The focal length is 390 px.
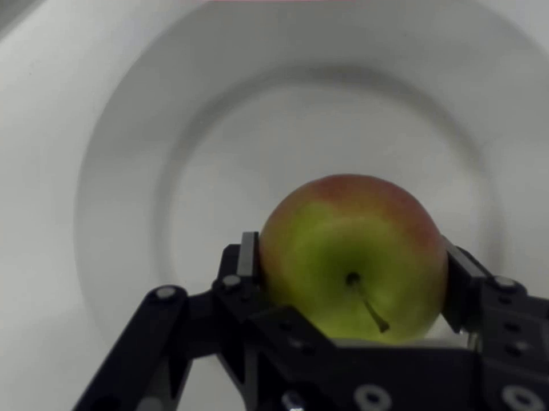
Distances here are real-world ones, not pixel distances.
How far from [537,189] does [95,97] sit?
238 millimetres

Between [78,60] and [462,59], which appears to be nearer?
[462,59]

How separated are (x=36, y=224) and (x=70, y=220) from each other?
0.96 inches

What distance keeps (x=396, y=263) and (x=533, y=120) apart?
0.10 metres

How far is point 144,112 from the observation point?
205mm

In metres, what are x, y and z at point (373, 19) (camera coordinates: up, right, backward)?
(0.086, 0.045, -0.181)

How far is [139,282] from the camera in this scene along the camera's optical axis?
21.6cm

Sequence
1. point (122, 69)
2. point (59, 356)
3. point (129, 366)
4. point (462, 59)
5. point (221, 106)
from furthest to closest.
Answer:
1. point (59, 356)
2. point (122, 69)
3. point (221, 106)
4. point (462, 59)
5. point (129, 366)

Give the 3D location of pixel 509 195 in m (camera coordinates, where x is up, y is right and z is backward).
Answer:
(0.005, 0.107, -0.182)

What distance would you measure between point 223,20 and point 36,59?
0.427ft

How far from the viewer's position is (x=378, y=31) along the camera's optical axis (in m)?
0.18

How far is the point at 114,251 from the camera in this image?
214 mm

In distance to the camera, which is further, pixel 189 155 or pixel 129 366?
pixel 189 155

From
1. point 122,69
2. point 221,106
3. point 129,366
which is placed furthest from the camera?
point 122,69

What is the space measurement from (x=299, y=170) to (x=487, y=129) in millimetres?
88

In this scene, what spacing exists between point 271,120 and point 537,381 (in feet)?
0.52

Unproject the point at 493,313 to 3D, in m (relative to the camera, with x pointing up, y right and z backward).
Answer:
(-0.027, 0.055, -0.100)

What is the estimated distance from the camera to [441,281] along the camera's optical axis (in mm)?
137

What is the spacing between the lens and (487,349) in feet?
0.28

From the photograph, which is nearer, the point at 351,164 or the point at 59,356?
the point at 351,164

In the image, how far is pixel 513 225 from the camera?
184 mm

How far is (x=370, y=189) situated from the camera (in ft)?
0.46

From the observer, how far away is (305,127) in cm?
20.2
